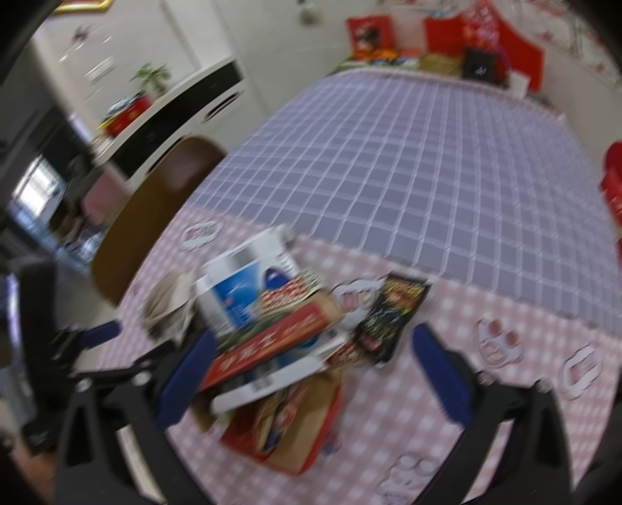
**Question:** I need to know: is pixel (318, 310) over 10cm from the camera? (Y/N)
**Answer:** Y

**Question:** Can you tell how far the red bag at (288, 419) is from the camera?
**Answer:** About 16.0cm

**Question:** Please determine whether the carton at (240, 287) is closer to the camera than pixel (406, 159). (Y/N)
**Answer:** Y

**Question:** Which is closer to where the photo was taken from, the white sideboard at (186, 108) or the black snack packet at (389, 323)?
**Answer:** The black snack packet

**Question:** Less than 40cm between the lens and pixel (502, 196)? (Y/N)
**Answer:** Y

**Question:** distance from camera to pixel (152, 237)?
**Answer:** About 43.8cm

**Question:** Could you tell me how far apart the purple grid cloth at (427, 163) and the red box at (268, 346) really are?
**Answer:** About 34.5cm

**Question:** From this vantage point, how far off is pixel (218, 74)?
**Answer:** About 95.1cm

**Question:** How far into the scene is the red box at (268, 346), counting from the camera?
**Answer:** About 17.5cm

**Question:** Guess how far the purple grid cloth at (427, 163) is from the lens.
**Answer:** About 32.6cm

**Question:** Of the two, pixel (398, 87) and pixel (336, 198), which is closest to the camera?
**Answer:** Pixel (336, 198)

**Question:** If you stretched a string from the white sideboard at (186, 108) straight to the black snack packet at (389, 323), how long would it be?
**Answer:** About 128.7cm

